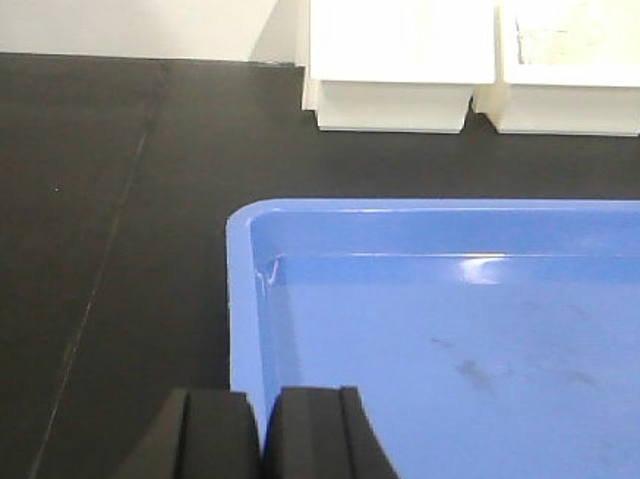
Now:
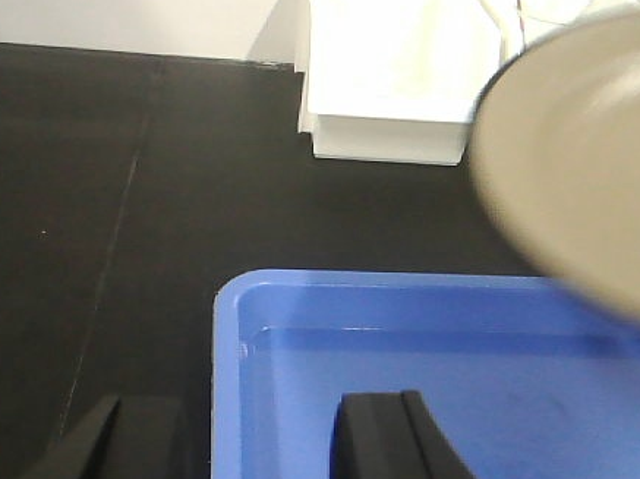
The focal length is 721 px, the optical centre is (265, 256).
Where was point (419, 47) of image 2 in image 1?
[415, 36]
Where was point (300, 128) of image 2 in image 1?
[304, 106]
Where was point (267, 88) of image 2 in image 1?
[269, 82]
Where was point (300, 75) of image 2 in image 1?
[302, 69]
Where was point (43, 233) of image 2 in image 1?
[55, 191]
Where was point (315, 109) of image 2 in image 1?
[318, 77]
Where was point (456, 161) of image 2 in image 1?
[458, 129]
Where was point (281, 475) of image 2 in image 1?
[301, 369]
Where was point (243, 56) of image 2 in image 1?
[245, 57]
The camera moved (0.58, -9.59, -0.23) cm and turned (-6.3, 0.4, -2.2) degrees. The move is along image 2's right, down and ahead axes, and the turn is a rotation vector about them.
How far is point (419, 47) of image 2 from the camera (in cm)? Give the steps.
Match in image 1: (415, 36)
Lens distortion: small
Corrected for the turn = (415, 36) rotated by (6.3, -0.4, 2.2) degrees = (426, -47)
Parallax in y = -47 - 47 = -94 px
Pixels from centre = -47 - 256 = -303 px
Depth = (focal length · move down - pixels from centre · move ahead) / parallax = (721 · (-9.59) - (-303) · (-0.23)) / (-94) = (-6914.39 - 69.69) / (-94) = -6984.08 / (-94) = 74.3 cm
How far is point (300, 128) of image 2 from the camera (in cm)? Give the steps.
Match in image 1: (304, 106)
Lens distortion: small
Corrected for the turn = (304, 106) rotated by (6.3, -0.4, 2.2) degrees = (307, 23)
Parallax in y = 23 - 128 = -105 px
Pixels from centre = 23 - 256 = -233 px
Depth = (focal length · move down - pixels from centre · move ahead) / parallax = (721 · (-9.59) - (-233) · (-0.23)) / (-105) = (-6914.39 - 53.59) / (-105) = -6967.98 / (-105) = 66.4 cm
